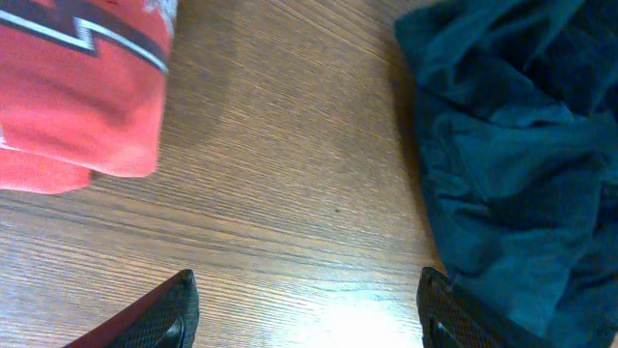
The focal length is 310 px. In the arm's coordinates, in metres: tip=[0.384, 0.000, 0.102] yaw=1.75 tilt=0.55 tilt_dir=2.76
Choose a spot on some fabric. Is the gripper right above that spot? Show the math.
Fabric: pixel (514, 58)
Spot straight below the gripper: (253, 226)
Offset right in the picture ≈ 0.154 m
Offset up in the picture ≈ 0.109 m
Picture right, in the arm's axes = (cos(yaw), sin(yaw)) = (cos(1.75), sin(1.75)) = (-0.178, 0.984)
Picture up, in the arm's axes = (-sin(yaw), cos(yaw)) = (-0.984, -0.178)
Move = offset right · picture right + offset up · picture up = 0.154 · (-0.178, 0.984) + 0.109 · (-0.984, -0.178) = (-0.135, 0.132) m
Target = tip + move = (0.384, 0.000) + (-0.135, 0.132) = (0.249, 0.132) m
Distance to move = √((-0.135)² + 0.132²) = 0.189 m
Lined up (within 0.02 m)? 0.189 ≥ 0.02, so no
